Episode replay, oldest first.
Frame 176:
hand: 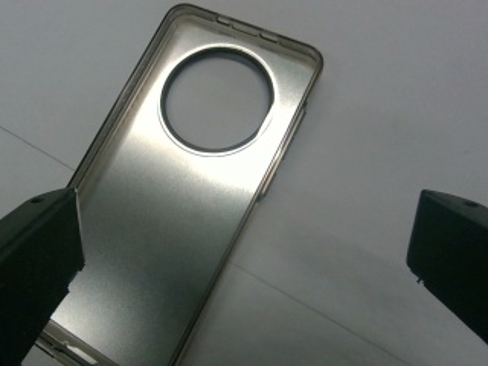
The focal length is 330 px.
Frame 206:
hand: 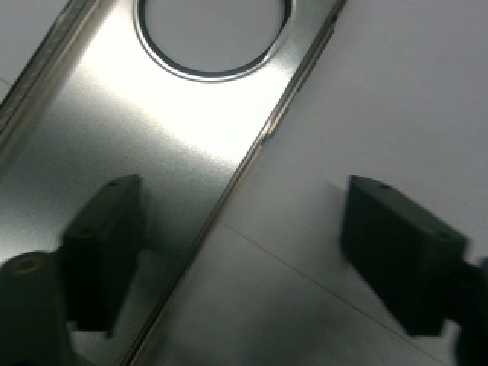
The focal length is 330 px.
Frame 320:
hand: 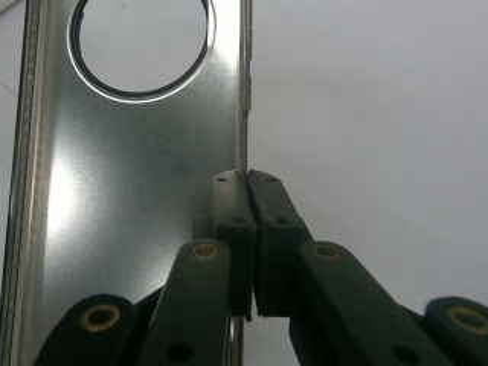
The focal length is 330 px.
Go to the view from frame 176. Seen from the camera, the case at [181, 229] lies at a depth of 14.6 centimeters.
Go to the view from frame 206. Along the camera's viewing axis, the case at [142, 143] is 11.1 centimeters out.
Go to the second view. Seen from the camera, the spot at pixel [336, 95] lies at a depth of 11.7 centimeters.
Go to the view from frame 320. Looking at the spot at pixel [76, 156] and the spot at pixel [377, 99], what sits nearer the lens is the spot at pixel [76, 156].
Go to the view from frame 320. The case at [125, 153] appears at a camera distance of 9.7 centimeters.
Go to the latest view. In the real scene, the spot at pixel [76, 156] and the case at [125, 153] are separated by 1.5 centimeters, point to point.
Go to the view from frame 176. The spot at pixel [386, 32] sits 16.4 centimeters from the camera.
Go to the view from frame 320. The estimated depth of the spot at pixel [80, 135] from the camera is 9.6 centimeters.
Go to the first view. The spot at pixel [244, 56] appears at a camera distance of 16.4 centimeters.
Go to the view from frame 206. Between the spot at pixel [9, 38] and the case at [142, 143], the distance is 6.5 centimeters.
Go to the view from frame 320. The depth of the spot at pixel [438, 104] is 22.5 centimeters.
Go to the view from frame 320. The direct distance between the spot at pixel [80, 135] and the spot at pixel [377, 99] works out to 19.5 centimeters.
